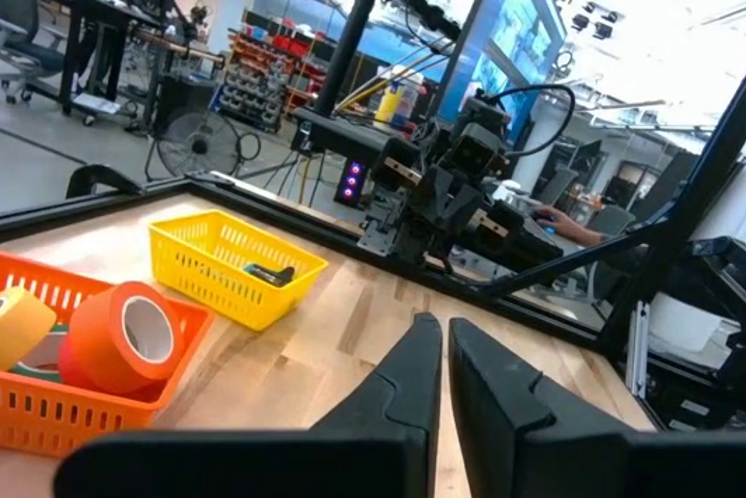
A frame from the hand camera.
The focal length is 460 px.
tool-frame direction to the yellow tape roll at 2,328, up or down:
Down.
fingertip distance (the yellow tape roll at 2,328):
11 inches.
